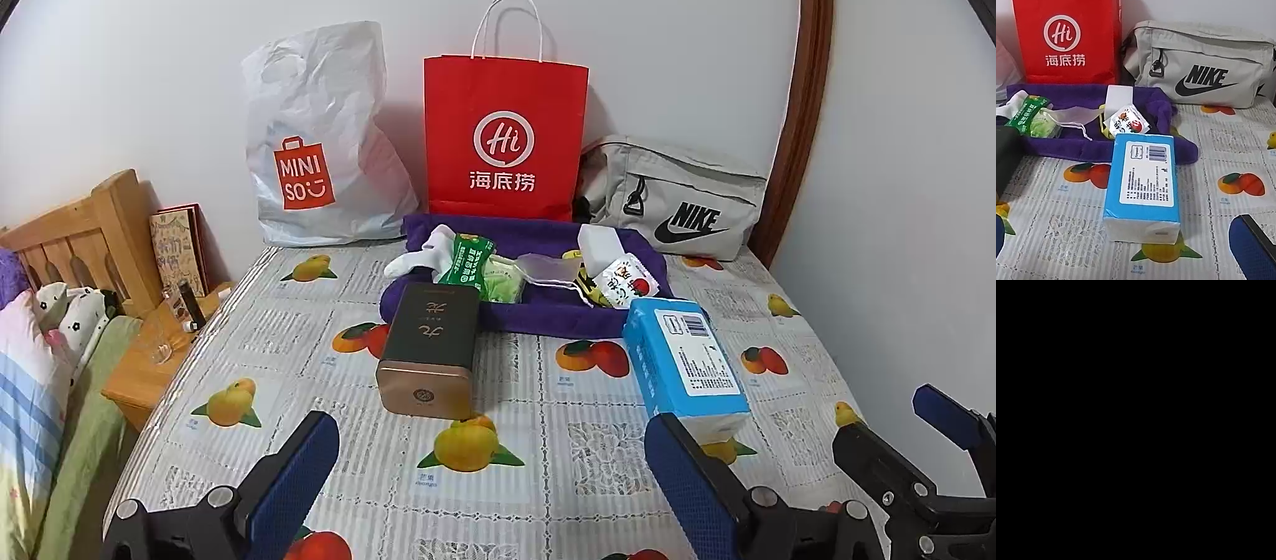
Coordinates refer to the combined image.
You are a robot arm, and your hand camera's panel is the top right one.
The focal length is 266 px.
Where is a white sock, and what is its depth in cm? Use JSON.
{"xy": [1004, 106], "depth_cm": 48.7}
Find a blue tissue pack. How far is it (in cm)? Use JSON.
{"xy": [1146, 182], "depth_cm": 32.5}
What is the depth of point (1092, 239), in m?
0.324
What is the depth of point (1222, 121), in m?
0.539
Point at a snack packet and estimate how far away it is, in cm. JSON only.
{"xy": [1126, 121], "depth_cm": 45.5}
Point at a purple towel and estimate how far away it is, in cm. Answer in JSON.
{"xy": [1068, 150], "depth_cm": 43.4}
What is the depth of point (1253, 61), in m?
0.529
